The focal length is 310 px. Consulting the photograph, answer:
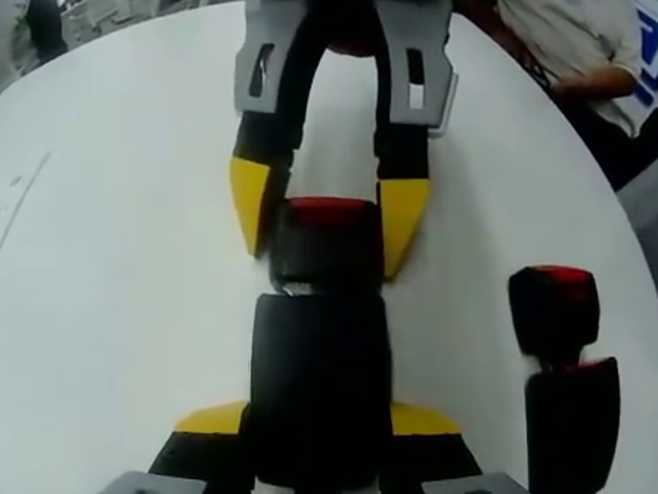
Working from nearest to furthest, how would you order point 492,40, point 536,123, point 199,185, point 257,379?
point 257,379 < point 199,185 < point 536,123 < point 492,40

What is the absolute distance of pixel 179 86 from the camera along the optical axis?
0.855ft

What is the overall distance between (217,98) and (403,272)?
0.712 feet

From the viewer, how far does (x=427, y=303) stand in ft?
0.504

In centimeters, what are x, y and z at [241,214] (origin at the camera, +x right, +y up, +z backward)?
(-4.4, 1.6, -15.2)

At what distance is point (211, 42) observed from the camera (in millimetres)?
328

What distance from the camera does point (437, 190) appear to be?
19.5 cm

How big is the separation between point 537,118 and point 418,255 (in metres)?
0.255

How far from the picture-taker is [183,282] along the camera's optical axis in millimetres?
151

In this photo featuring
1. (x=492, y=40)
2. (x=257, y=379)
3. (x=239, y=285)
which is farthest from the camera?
(x=492, y=40)

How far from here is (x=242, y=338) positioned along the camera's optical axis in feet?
0.455

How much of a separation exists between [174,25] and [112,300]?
0.510 m

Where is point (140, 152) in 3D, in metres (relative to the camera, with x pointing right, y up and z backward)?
(-0.145, 0.076, -0.205)

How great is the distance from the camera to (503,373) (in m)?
0.134

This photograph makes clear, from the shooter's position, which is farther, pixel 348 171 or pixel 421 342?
pixel 348 171

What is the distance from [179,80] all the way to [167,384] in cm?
29.1

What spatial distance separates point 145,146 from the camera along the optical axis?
209 mm

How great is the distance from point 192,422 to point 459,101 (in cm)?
31.8

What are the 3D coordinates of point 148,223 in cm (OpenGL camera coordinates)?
(-11.1, 1.5, -17.0)

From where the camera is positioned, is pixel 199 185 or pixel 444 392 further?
pixel 199 185

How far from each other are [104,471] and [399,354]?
6.31 inches

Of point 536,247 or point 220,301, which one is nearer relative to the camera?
point 220,301

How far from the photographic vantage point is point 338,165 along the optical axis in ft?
0.659
